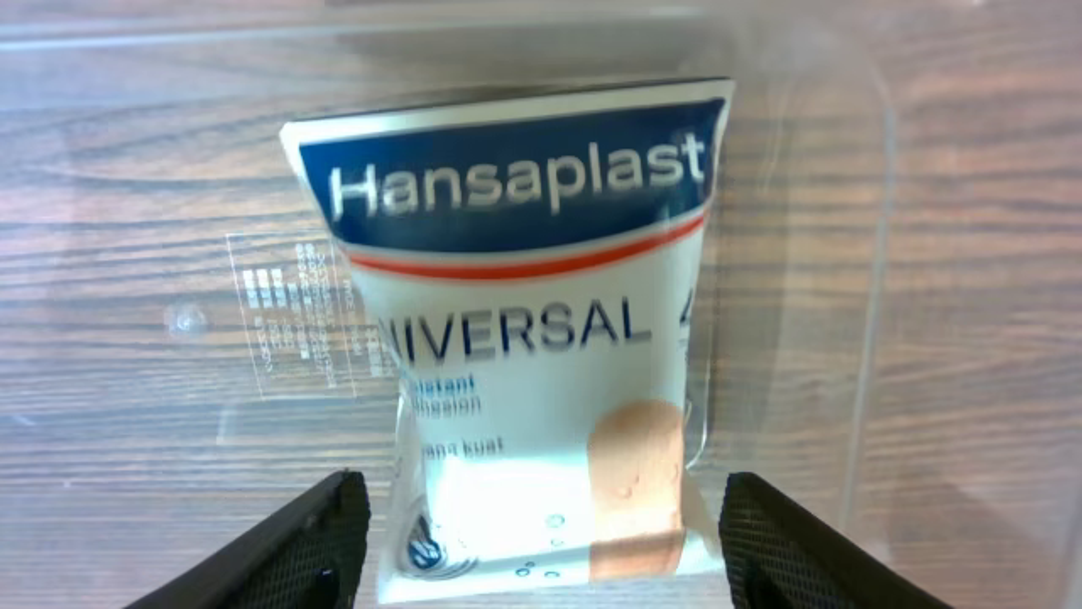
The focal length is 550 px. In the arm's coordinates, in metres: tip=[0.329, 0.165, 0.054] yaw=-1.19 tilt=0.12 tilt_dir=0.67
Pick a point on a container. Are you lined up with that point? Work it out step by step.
Container: pixel (881, 388)
Spot straight below the gripper: (536, 484)
Offset right in the image ≈ 0.094 m
Offset up in the image ≈ -0.007 m, after correcting for the viewing angle (in raw pixels, the point is above the landing spot)
Image right, in the arm's axes = (cos(yaw), sin(yaw)) = (cos(-1.19), sin(-1.19)) = (0.372, -0.928)
Image up, in the arm's axes = (-sin(yaw), cos(yaw)) = (0.928, 0.372)
Move = offset right × image right + offset up × image up = 0.094 × (0.372, -0.928) + (-0.007) × (0.928, 0.372) = (0.028, -0.090) m
New position = tip + move = (0.329, 0.165) + (0.028, -0.090) = (0.357, 0.075) m
Length of the move = √(0.028² + (-0.090)²) = 0.094 m
Lined up (within 0.02 m)? 0.094 ≥ 0.02, so no
